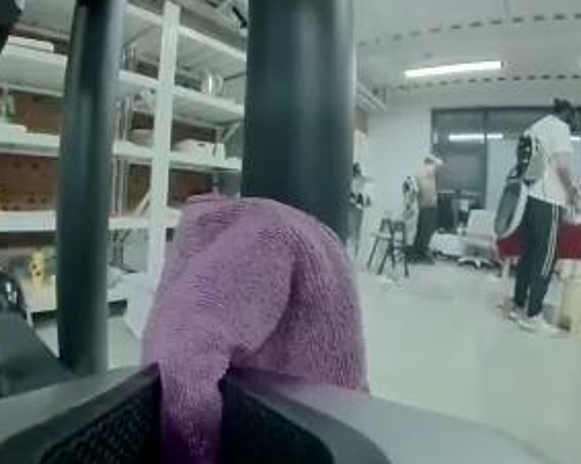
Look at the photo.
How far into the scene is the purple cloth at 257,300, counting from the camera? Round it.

10 cm

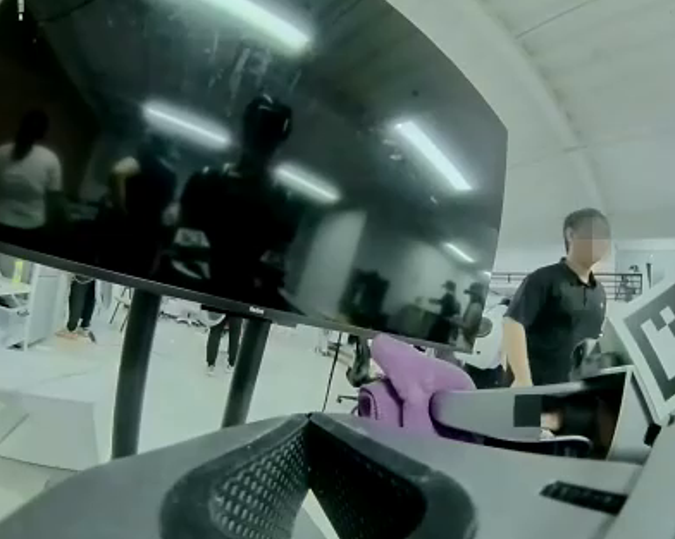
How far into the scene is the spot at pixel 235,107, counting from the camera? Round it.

30 cm

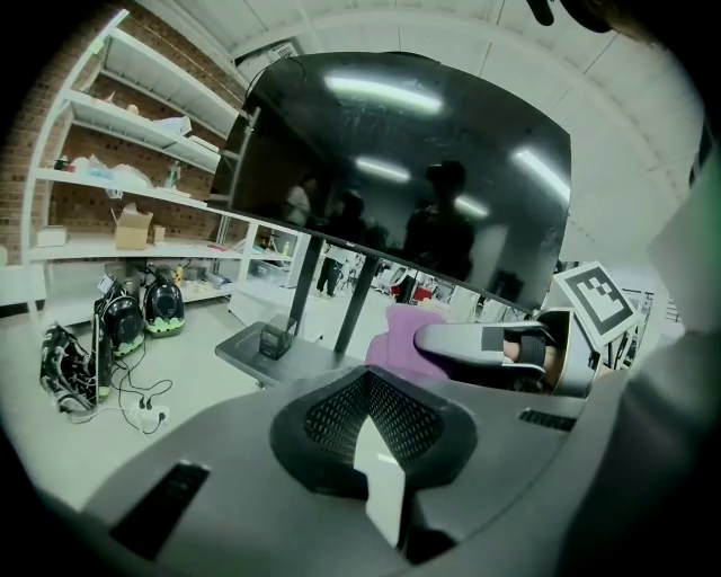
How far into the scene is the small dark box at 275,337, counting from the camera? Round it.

45 cm

